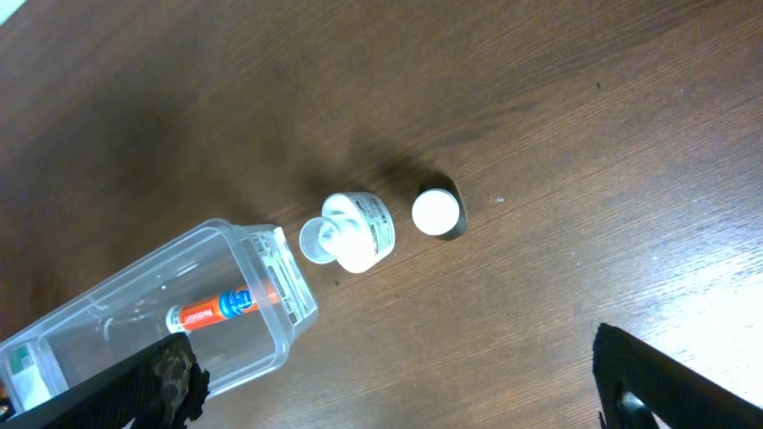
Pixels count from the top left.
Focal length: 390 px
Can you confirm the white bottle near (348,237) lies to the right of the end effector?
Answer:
no
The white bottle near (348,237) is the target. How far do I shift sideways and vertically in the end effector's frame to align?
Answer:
22 mm to the left; 58 mm down
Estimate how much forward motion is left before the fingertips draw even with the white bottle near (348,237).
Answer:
around 169 mm
